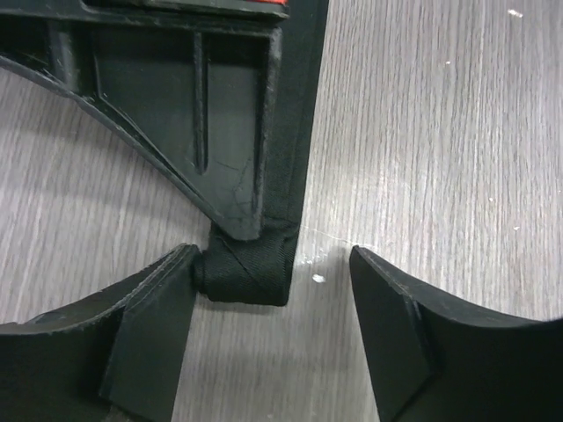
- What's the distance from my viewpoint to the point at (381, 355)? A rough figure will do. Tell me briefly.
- Its depth is about 11 cm.
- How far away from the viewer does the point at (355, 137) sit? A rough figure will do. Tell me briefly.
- Depth: 17 cm.
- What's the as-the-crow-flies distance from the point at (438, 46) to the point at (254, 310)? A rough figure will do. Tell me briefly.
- Around 17 cm.
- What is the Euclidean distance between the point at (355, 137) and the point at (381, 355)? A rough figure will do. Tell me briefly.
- roughly 10 cm
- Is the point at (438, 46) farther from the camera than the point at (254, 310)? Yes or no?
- yes
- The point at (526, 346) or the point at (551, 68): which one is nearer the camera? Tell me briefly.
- The point at (526, 346) is closer.
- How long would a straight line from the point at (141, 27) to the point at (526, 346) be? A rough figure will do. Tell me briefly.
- They're about 11 cm apart.
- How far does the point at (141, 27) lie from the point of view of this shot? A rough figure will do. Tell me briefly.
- Its depth is about 10 cm.
